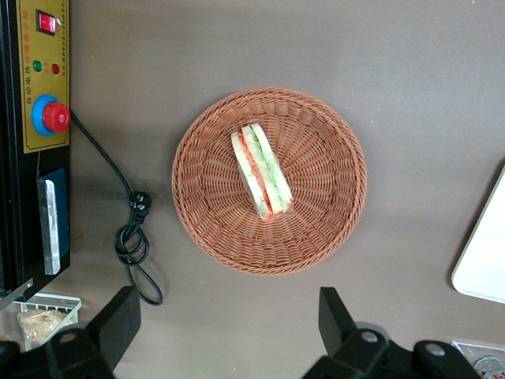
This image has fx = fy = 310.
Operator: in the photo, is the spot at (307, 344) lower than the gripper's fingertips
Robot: Yep.
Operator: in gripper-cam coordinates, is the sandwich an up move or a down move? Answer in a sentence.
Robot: To aim directly at the sandwich, the end effector must shift, in its own camera frame, up.
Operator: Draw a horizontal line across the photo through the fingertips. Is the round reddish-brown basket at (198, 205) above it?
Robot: Yep.
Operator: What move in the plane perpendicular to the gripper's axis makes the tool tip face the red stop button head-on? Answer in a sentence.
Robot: You point straight at the red stop button after moving 26.7 centimetres to the left and 11.2 centimetres up.
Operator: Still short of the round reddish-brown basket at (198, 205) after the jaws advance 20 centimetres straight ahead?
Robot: yep
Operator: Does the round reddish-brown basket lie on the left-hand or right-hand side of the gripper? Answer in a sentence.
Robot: To reach the round reddish-brown basket, the hand has to go left.
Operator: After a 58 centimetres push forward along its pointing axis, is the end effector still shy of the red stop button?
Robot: nope
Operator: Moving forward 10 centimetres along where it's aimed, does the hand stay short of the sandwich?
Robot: yep
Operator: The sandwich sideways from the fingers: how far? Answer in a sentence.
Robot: In the left-right direction, the sandwich is displaced from the claw by 2.4 centimetres to the right.
